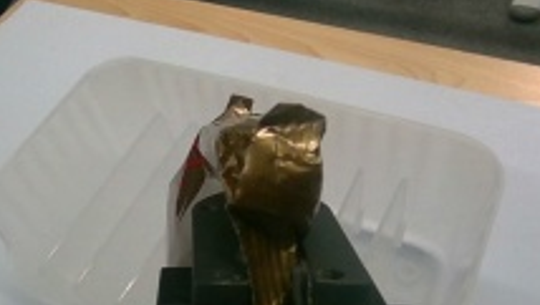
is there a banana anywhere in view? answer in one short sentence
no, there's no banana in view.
Which object lies further away from the lens, pixel (331, 112) or pixel (377, 3)?
pixel (377, 3)
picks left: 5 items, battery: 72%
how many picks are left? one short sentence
there are 5 items left to pick.
Estimate how far the ribbed tray at (92, 172) lies from pixel (490, 190) in the physical scene. (in mm)
222 mm
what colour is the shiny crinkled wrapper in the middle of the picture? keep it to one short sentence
it's gold.
Which is the far one, the ribbed tray at (92, 172) or pixel (407, 1)?
pixel (407, 1)
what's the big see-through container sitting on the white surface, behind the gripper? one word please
tray
